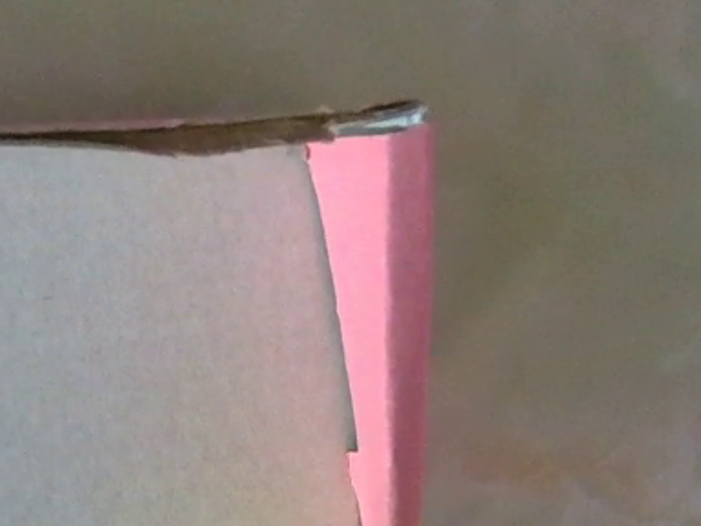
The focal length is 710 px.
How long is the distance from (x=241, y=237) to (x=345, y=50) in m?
0.03

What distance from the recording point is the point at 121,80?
9.1cm

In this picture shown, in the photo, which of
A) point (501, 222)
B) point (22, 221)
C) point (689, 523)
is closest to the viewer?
point (22, 221)

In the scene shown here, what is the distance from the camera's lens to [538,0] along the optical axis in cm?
10.7

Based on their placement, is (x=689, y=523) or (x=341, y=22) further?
(x=689, y=523)

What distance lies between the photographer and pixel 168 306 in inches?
3.77

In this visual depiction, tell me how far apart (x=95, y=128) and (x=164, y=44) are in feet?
0.04

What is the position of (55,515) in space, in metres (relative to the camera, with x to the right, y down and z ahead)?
(-0.040, 0.034, 0.094)

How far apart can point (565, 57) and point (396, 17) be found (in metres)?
0.03

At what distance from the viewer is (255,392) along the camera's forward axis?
0.331 ft

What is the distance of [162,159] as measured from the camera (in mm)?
93

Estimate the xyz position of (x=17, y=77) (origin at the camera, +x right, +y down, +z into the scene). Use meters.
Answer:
(-0.040, -0.022, 0.087)

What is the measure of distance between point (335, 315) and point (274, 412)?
1.7 centimetres

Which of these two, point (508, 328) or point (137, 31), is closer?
point (137, 31)

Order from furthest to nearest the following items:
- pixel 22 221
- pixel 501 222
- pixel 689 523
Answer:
1. pixel 689 523
2. pixel 501 222
3. pixel 22 221

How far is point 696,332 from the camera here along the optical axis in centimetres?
12.5

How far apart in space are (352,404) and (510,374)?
0.089 ft

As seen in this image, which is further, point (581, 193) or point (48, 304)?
point (581, 193)

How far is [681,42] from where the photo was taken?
0.381ft

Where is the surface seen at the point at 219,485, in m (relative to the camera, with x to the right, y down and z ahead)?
(-0.019, 0.032, 0.101)

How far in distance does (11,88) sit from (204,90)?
23mm

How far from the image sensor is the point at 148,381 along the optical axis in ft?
0.32

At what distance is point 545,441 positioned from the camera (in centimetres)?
11.8
